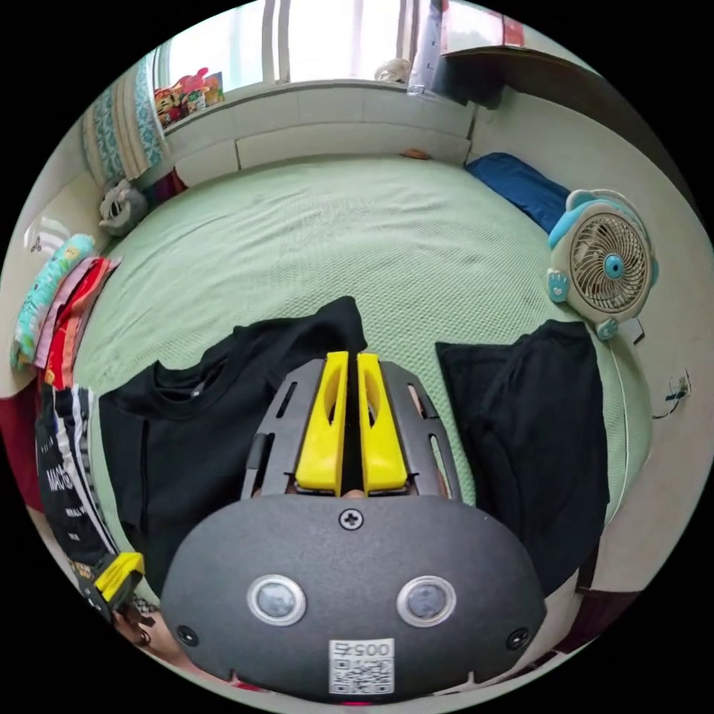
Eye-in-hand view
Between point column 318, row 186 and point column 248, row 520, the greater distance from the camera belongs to point column 318, row 186.
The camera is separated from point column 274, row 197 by 47.0 cm.
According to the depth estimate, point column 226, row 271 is 30.9 cm from the camera.
